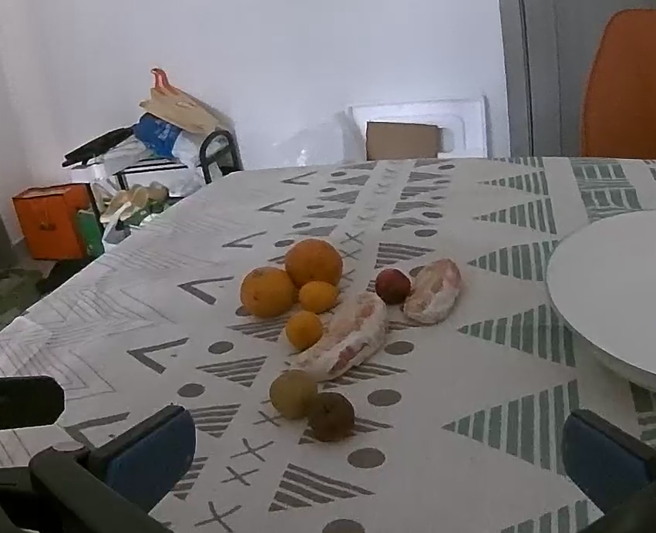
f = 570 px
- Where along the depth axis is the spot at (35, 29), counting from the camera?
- ~2.18 metres.
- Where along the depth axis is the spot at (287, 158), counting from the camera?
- ~1.88 metres.
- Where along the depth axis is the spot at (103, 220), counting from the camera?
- ~2.14 metres.
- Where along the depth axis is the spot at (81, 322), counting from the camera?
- ~0.46 metres.
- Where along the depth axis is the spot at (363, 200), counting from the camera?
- ~0.58 metres.
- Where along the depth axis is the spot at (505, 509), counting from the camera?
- ~0.23 metres.
